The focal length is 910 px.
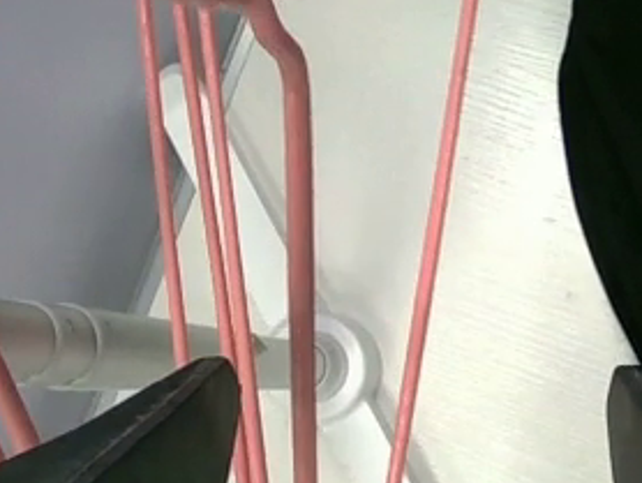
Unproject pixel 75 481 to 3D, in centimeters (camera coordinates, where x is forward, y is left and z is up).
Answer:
(9.6, 2.5, -2.5)

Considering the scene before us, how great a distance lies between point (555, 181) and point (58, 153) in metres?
0.25

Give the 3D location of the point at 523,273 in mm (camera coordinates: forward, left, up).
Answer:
(468, -107, -17)

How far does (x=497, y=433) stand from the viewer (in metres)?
0.46

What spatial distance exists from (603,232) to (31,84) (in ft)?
0.93

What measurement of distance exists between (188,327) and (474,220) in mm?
219

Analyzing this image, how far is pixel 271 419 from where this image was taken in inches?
19.82

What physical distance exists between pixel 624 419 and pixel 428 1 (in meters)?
0.41

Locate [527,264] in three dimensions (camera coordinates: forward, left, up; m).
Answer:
(0.467, -0.109, -0.012)

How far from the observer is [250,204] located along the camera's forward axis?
19.80 inches

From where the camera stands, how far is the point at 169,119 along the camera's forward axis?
0.52m

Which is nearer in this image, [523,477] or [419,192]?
[523,477]

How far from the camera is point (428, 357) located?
478mm

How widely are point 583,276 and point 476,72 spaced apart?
0.13 m

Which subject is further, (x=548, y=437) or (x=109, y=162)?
(x=109, y=162)

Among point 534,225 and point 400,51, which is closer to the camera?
point 534,225

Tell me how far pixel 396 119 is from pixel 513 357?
0.478 feet

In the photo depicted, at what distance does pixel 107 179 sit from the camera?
51.8cm

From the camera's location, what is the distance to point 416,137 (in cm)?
49.7

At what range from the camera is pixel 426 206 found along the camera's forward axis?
490mm

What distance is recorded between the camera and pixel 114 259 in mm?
547
